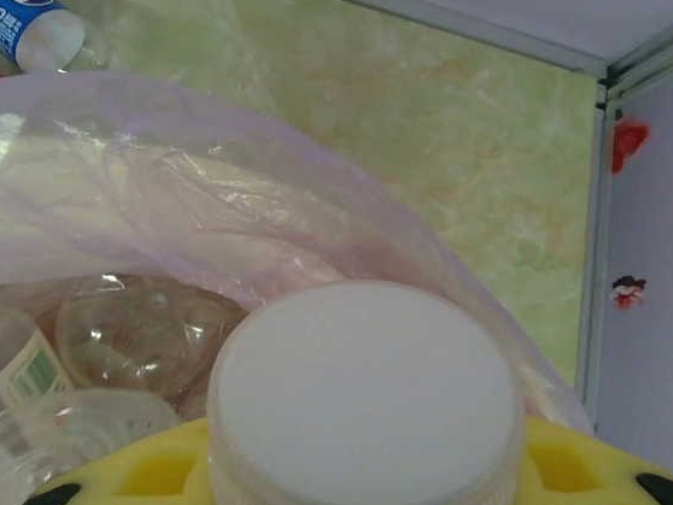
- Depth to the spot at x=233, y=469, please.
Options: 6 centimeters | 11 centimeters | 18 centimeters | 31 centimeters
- 6 centimeters
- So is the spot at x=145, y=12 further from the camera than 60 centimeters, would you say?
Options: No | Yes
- No
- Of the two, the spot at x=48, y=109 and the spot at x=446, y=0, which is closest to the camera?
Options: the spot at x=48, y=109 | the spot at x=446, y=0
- the spot at x=48, y=109
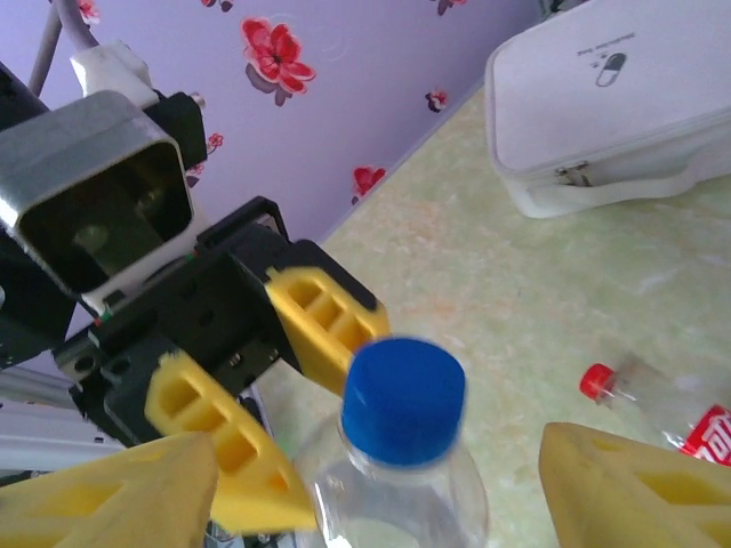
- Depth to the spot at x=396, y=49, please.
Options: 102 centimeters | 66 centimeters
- 66 centimeters
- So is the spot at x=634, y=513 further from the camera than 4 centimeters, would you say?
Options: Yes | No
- Yes
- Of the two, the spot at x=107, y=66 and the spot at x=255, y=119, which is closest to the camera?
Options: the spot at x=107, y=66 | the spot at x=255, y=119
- the spot at x=107, y=66
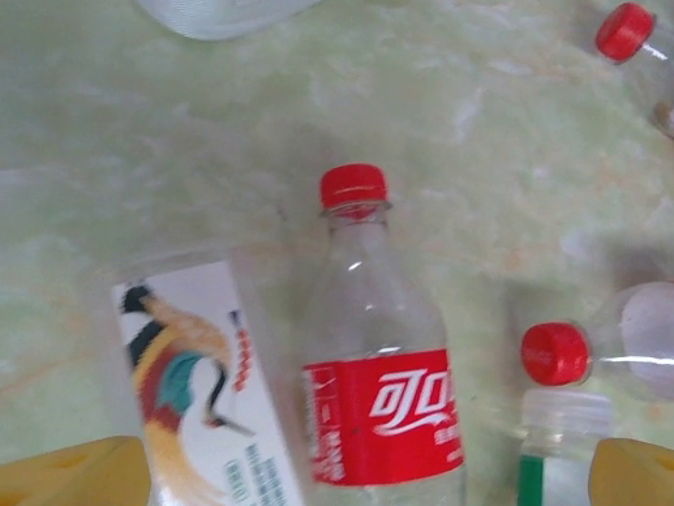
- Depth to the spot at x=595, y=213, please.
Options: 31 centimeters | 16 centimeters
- 31 centimeters
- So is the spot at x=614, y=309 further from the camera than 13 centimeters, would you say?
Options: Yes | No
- Yes
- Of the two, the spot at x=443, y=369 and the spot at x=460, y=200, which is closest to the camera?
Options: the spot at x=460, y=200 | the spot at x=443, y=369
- the spot at x=443, y=369
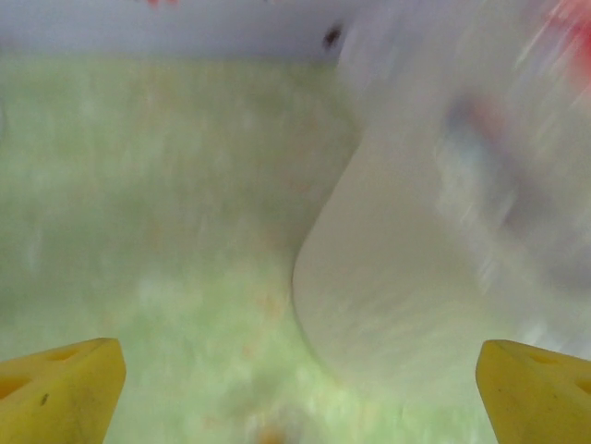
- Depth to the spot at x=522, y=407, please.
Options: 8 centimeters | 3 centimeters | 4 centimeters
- 8 centimeters
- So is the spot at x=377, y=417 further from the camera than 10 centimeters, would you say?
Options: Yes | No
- Yes
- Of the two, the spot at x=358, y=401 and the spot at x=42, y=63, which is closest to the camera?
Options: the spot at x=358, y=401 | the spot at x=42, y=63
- the spot at x=358, y=401
